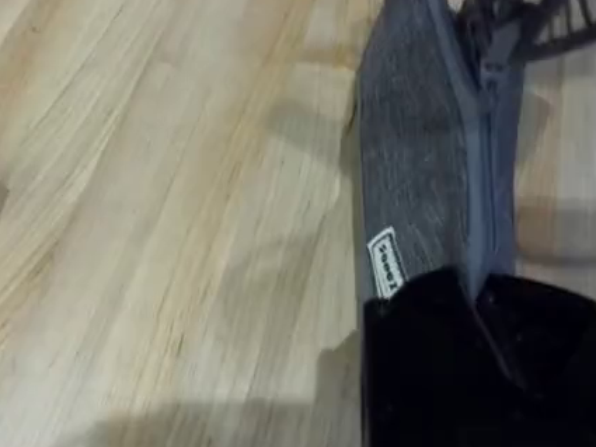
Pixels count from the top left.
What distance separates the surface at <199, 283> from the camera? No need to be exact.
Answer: 28 cm
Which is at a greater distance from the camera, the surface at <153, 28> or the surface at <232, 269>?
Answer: the surface at <153, 28>
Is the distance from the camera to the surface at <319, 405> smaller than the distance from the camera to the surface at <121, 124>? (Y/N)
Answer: Y
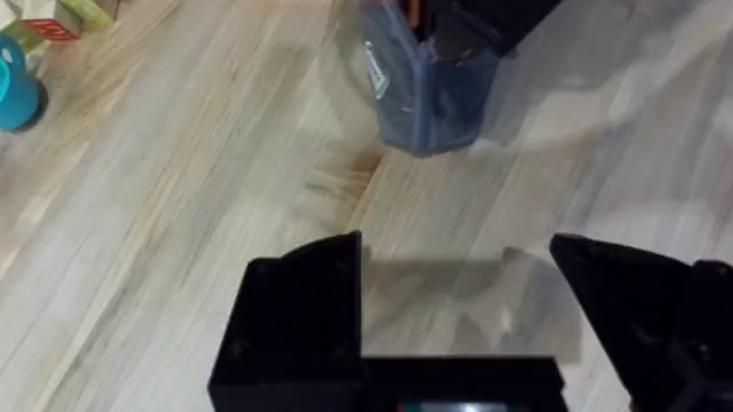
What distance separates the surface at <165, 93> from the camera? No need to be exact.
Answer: 36 cm
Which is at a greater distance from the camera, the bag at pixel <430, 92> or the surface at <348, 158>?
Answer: the surface at <348, 158>
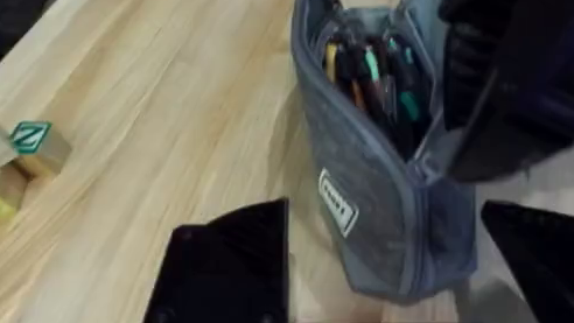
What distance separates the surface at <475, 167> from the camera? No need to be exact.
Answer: 16 cm
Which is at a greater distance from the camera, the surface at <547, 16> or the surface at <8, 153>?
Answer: the surface at <8, 153>
